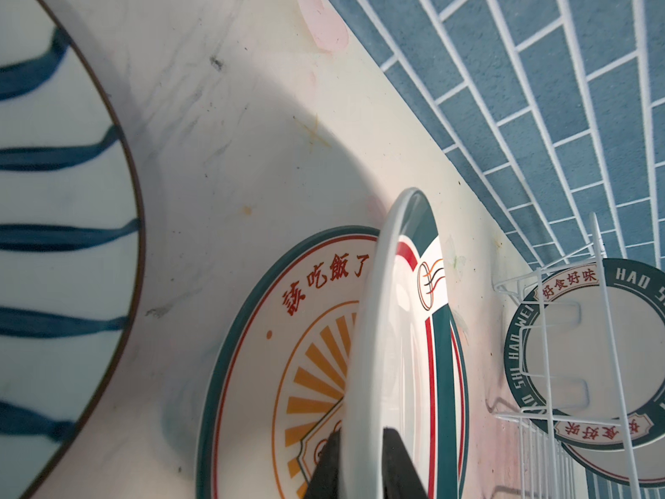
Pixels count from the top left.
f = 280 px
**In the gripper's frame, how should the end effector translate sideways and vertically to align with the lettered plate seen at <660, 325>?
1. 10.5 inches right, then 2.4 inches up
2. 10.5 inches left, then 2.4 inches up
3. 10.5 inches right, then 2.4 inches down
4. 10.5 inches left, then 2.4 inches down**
3

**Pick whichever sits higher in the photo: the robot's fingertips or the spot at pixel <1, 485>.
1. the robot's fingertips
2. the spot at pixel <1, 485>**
1

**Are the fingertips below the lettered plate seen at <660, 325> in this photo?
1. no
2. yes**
2

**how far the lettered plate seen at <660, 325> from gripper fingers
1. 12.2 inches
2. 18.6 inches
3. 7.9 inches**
1

